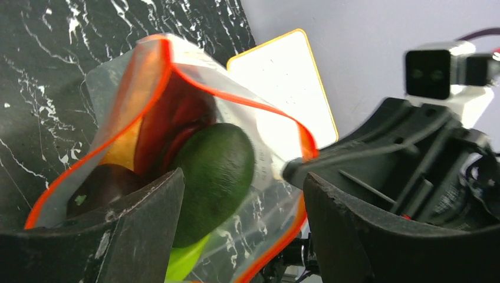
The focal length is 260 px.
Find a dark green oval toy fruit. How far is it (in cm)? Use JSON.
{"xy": [214, 158], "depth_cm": 17.0}
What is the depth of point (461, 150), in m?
0.178
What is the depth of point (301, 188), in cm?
16.9
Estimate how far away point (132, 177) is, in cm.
16.3
